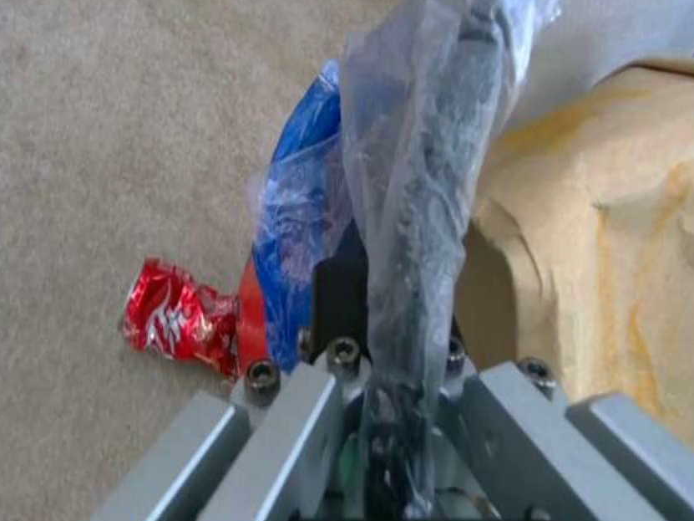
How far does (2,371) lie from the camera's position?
11.94 inches

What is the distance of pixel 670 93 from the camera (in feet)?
0.348

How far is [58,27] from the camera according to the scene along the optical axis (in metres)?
0.412

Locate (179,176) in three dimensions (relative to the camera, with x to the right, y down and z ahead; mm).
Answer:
(-182, -68, 437)

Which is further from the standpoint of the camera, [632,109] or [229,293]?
[229,293]

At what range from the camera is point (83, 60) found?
1.367 feet

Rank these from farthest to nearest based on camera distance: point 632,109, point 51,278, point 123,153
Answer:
point 123,153
point 51,278
point 632,109

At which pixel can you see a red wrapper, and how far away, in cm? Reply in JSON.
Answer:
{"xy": [177, 320], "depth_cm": 35.4}

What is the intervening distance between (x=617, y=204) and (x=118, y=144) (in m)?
0.441

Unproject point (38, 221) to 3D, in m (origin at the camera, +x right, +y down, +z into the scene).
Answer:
(-0.272, -0.026, 0.347)

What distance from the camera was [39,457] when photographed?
300mm

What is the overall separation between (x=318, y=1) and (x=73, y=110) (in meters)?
0.420

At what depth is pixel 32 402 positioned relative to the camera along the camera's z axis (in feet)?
1.009

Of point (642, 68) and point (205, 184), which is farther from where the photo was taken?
point (205, 184)

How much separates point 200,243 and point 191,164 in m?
0.074

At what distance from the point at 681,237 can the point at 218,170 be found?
441mm

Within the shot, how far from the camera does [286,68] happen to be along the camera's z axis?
1.907ft

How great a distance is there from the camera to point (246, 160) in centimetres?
49.3
